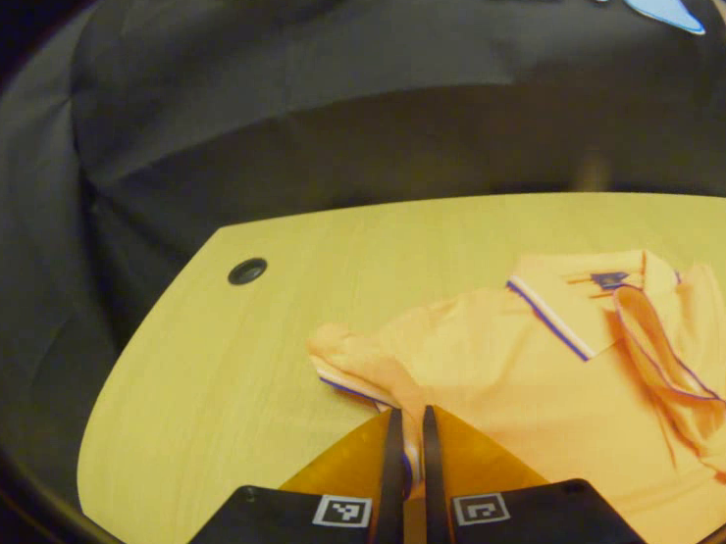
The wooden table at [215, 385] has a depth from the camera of 244 mm.
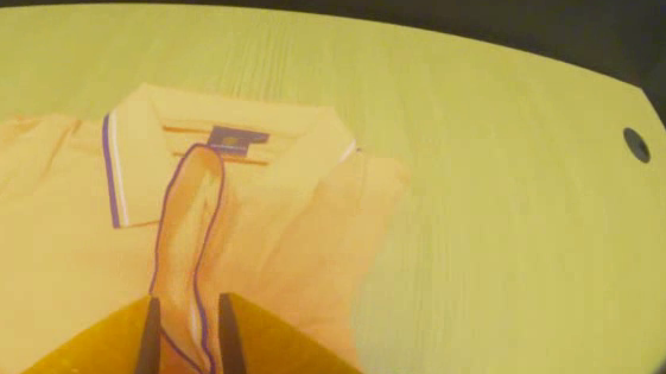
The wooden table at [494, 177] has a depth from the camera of 281 mm.
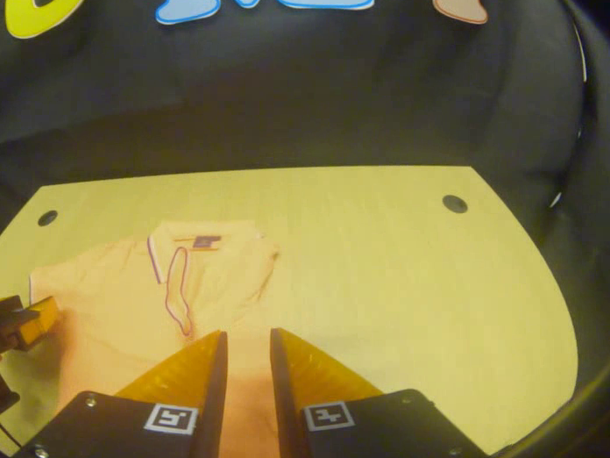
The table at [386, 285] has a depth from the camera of 361 mm.
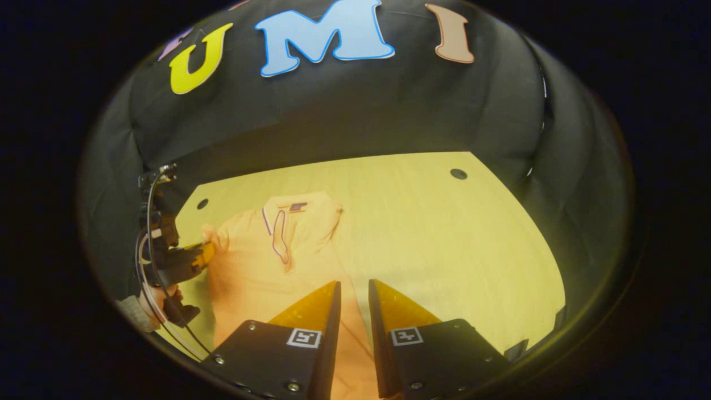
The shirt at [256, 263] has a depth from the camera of 303 mm.
